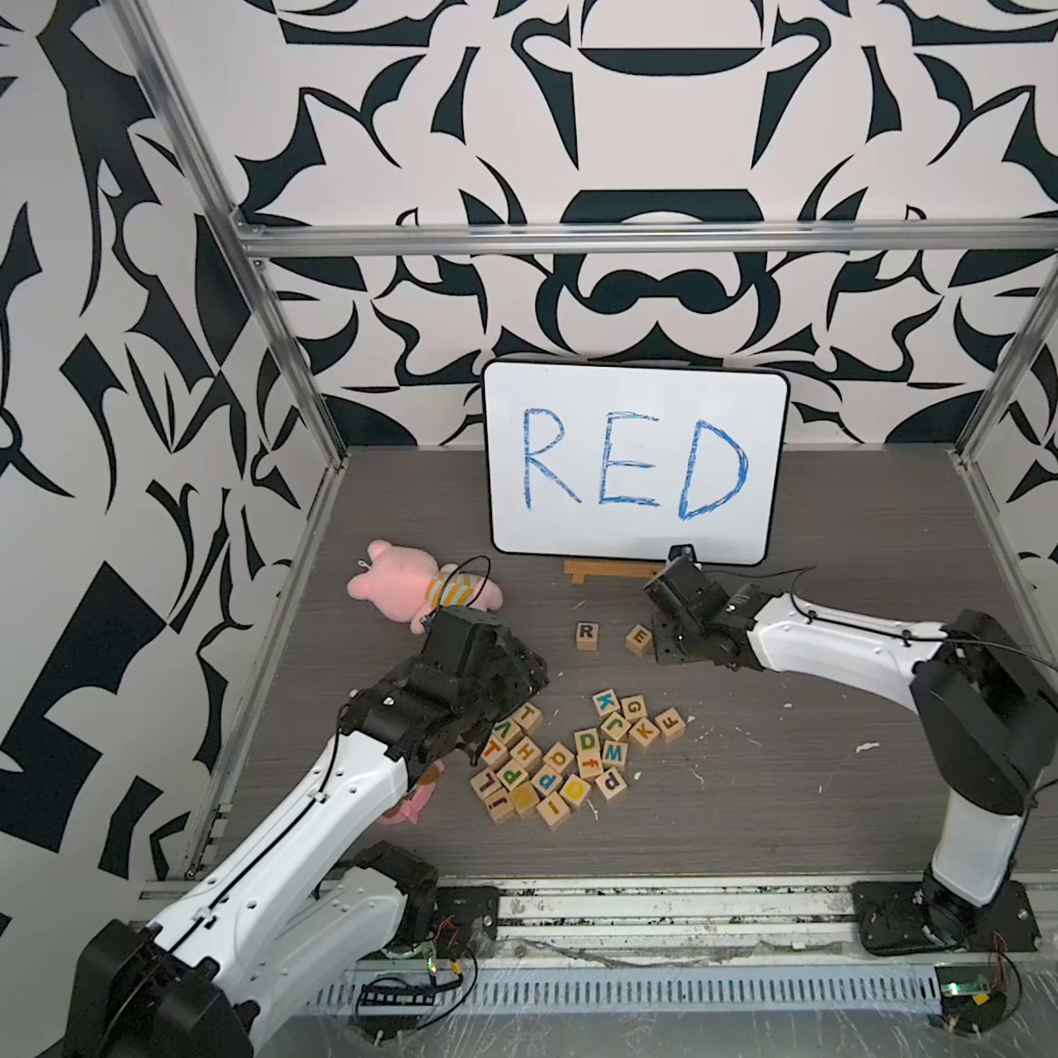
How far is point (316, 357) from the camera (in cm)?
111.3
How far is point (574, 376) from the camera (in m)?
0.902
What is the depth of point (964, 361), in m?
1.138
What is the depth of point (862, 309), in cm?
105.7
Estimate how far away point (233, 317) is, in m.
0.999
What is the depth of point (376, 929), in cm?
60.9
